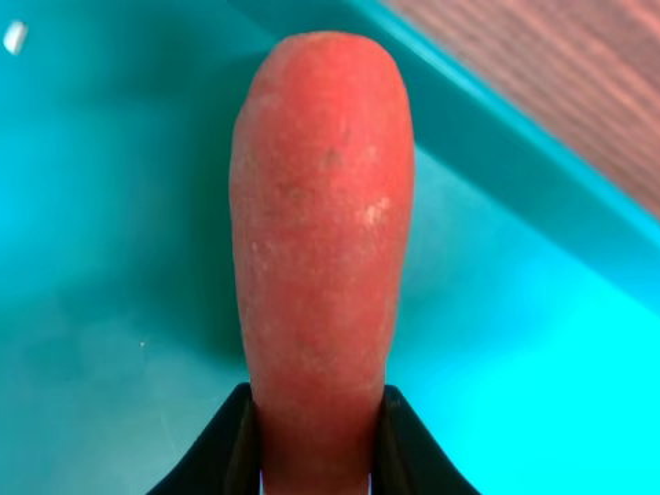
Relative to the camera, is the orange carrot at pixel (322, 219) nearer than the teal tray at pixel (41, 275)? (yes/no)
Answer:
Yes.
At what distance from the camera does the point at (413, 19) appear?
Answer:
10.4 cm.
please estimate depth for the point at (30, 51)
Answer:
8.9 cm.
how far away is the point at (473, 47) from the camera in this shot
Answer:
10.8 cm.
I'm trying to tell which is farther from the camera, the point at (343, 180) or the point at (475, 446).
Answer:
The point at (475, 446).
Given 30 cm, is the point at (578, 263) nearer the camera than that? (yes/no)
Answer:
Yes.
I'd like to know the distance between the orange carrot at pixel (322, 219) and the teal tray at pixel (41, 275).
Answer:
7.0 cm.
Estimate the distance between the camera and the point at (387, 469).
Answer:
7.2 cm.
